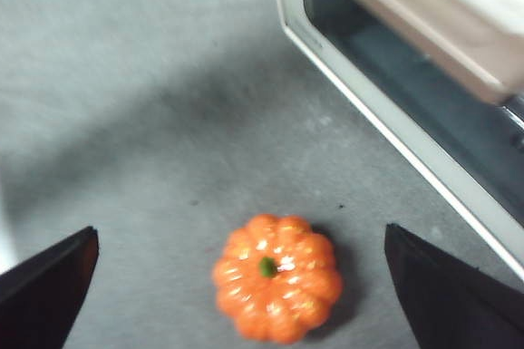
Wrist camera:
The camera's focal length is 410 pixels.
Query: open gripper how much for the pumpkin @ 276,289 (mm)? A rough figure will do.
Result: approx. 82 millimeters
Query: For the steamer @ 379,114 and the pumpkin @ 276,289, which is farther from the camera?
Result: the steamer
